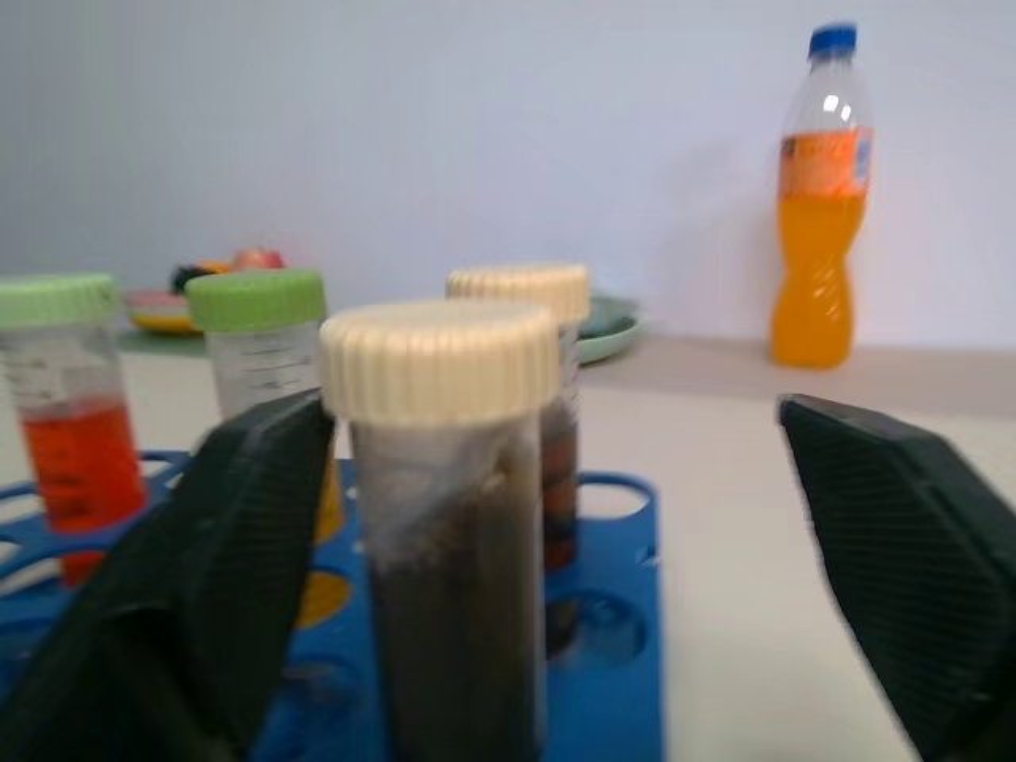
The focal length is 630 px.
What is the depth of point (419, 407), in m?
0.07
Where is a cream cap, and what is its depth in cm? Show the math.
Location: (453, 361)
Edge pixels: (323, 369), (557, 357)
Span in pixels = sqrt((557 - 323)**2 + (369 - 357)**2) = 234 px
Real span ~ 2.8 cm
Distance from the camera = focal length * real span / span in pixels = 630 * 2.8 / 234 = 7.5 cm
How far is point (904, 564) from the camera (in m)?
0.07
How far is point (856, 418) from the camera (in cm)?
8.1
